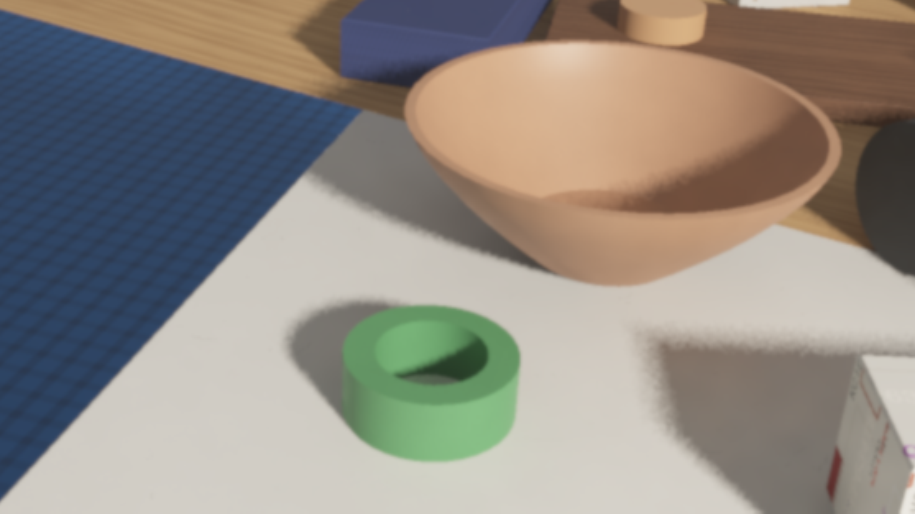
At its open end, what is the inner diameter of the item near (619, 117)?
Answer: 13.6 cm
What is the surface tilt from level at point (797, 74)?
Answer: 0 degrees
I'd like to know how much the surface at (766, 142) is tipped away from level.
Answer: 51 degrees
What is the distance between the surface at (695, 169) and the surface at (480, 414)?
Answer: 16.6 cm
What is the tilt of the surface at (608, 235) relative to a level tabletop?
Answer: 56 degrees
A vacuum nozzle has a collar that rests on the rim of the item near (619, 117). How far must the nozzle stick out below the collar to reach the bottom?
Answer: 4.3 cm
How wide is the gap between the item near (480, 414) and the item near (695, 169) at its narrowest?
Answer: 3.1 cm
